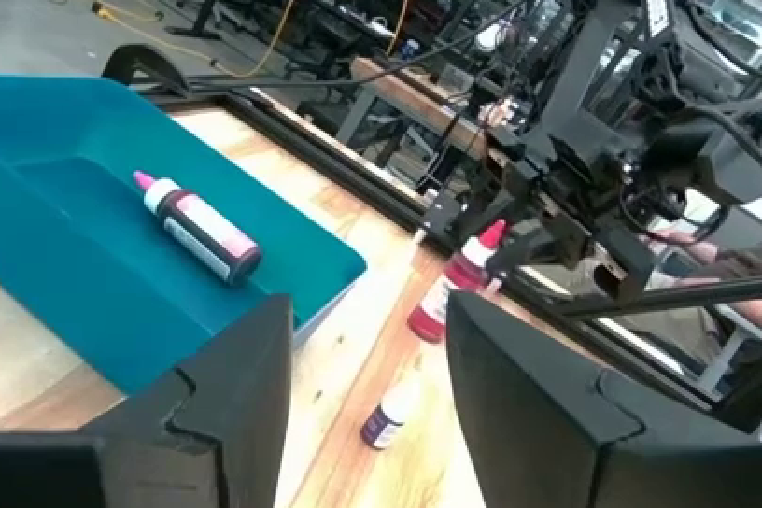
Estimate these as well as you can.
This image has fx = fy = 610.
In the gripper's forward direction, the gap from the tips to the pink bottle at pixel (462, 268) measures thirty-seven centimetres.
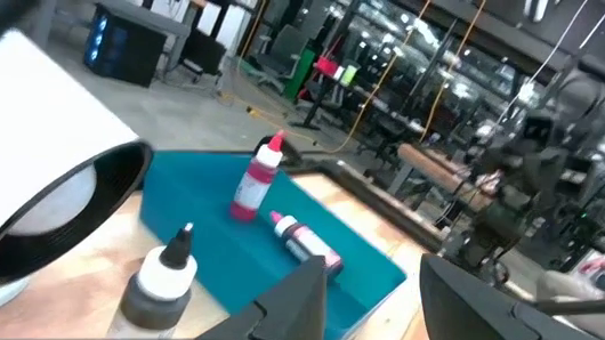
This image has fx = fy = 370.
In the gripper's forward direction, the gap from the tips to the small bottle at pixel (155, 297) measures seven centimetres.
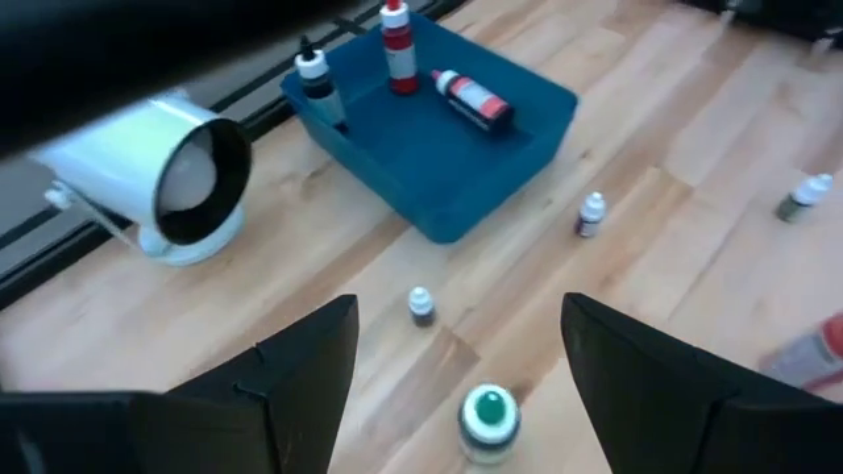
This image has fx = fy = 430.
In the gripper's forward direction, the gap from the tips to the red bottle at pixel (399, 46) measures forty-one centimetres.
